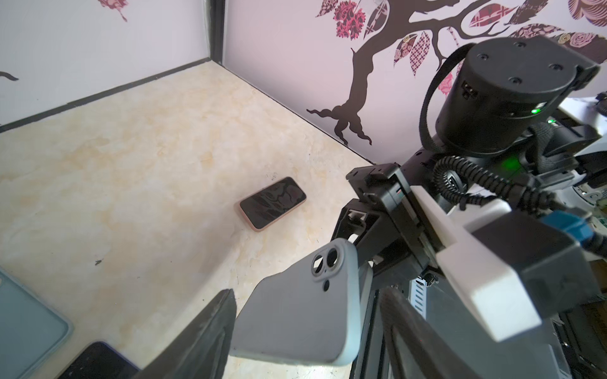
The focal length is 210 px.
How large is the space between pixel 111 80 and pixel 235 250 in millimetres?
511

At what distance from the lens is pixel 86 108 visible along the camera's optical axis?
44.8cm

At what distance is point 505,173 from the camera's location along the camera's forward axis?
0.196m

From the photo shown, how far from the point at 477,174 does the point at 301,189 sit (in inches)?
15.90

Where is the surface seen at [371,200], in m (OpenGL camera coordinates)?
(0.050, -0.014, -0.165)

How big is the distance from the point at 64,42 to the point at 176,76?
0.215 metres

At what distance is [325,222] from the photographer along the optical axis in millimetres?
490

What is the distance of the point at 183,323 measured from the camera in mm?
300

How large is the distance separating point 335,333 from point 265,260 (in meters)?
0.290

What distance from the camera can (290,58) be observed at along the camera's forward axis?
2.224 ft

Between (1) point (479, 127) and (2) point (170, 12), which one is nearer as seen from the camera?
(1) point (479, 127)

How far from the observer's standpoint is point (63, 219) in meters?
0.324

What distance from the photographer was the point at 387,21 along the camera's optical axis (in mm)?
525

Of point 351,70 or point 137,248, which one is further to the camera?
point 351,70

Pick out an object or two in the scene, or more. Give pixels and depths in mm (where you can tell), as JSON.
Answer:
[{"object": "blue-grey empty case", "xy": [26, 327]}, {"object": "grey phone case", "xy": [295, 327], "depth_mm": 149}, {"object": "bare black phone", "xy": [95, 361], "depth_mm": 251}, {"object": "table", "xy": [131, 163], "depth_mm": 412}]

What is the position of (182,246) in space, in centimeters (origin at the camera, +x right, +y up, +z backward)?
(-21.1, -10.5, -35.9)

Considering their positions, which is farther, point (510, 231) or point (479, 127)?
point (479, 127)

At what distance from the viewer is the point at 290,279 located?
0.193m
